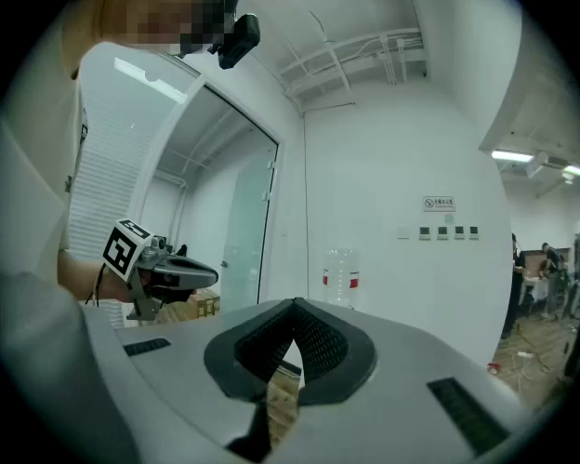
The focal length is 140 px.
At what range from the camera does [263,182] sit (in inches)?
53.65

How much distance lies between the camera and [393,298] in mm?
817

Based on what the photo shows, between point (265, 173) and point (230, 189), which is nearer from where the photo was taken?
point (265, 173)

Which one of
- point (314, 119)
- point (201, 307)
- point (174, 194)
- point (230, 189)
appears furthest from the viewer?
point (174, 194)

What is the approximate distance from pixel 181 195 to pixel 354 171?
436.4 centimetres

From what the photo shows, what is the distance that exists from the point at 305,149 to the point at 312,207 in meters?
0.75

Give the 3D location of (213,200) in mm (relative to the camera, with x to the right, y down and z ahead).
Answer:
(-1522, -623, 2570)

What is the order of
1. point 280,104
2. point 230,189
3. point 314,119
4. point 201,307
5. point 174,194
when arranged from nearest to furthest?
point 280,104
point 314,119
point 201,307
point 230,189
point 174,194

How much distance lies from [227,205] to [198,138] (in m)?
2.04

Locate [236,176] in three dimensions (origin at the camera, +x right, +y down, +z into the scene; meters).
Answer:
(-0.914, -0.948, 2.229)

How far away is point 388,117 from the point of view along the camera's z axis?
3.210 feet

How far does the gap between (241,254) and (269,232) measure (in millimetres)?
481

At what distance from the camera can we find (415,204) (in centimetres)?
81.7

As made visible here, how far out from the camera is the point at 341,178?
3.885 feet

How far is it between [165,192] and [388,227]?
15.562ft

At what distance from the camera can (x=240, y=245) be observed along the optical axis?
150.4 centimetres

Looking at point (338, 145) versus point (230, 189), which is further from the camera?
point (230, 189)

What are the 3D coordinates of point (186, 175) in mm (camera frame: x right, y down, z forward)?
(-2930, -1586, 3309)

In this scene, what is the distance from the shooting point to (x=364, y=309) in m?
0.91

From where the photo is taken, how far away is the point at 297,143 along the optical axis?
1.53 m

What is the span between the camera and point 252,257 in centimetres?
128.5

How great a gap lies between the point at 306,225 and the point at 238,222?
853 millimetres
